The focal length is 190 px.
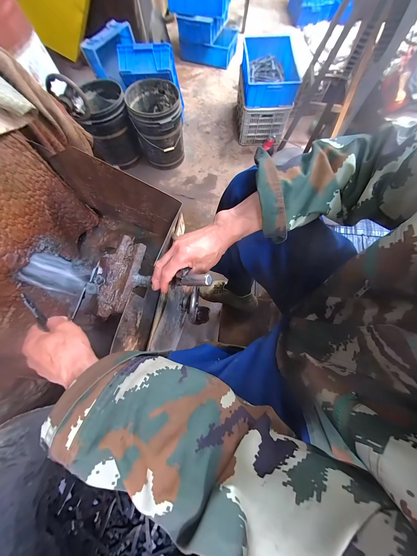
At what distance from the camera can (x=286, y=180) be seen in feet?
0.884

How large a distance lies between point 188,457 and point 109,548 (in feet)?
1.439

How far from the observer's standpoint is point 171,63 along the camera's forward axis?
1.300 metres

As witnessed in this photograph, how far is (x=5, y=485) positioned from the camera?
1.205 ft

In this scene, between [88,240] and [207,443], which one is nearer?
[207,443]

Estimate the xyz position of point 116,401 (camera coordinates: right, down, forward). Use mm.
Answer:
(-90, 122, 187)

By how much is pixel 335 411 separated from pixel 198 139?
2.212 meters

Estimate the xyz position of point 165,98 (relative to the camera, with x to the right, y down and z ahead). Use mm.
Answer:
(-330, -1364, 1452)

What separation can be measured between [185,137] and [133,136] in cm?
58.1

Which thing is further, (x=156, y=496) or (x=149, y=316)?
(x=149, y=316)

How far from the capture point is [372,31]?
0.811 meters

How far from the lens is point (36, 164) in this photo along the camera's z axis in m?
0.408

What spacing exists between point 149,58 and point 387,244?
6.456 feet

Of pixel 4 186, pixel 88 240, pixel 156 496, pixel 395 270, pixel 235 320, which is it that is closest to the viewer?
pixel 156 496

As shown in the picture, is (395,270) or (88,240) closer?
(395,270)

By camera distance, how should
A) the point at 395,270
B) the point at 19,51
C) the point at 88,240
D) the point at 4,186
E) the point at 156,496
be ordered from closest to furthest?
the point at 156,496 → the point at 395,270 → the point at 4,186 → the point at 88,240 → the point at 19,51

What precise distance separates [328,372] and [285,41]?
2263 millimetres

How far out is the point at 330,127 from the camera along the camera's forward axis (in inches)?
69.63

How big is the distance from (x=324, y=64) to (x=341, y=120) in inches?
15.06

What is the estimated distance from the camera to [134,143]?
4.939 feet

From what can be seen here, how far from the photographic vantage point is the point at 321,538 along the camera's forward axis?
113 mm

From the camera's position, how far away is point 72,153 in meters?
0.392

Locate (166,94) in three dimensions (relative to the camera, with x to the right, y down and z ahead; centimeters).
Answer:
(-31.8, -137.5, 143.1)
